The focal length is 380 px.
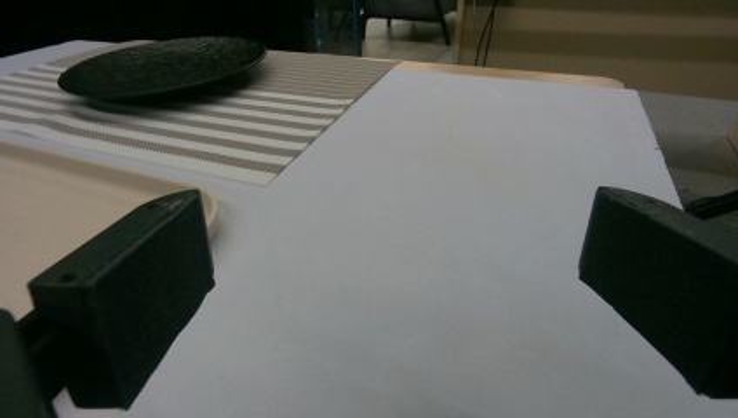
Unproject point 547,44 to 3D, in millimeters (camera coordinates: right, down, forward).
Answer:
(640, -587, 1343)

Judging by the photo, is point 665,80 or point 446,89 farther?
point 665,80

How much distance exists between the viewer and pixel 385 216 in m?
0.220

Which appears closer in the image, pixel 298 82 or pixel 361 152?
pixel 361 152

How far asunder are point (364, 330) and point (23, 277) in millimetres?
172

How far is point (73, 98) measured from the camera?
1.292 feet

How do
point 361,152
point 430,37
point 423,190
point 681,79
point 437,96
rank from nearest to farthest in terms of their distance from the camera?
point 423,190
point 361,152
point 437,96
point 681,79
point 430,37

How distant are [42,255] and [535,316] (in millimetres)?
246

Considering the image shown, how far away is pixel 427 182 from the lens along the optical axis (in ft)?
0.811

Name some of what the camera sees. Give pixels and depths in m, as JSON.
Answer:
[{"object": "plate", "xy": [162, 65], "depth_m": 0.443}]

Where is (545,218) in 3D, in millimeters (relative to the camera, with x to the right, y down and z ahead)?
(99, 6, 211)

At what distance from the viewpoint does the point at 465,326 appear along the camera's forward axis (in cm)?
15.7

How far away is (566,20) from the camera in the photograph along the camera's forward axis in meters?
1.287

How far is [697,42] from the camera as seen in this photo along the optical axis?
47.19 inches

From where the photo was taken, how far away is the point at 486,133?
0.972 feet

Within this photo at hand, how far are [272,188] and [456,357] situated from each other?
0.157 m

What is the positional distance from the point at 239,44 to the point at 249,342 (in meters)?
0.411

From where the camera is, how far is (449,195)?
23.3 cm
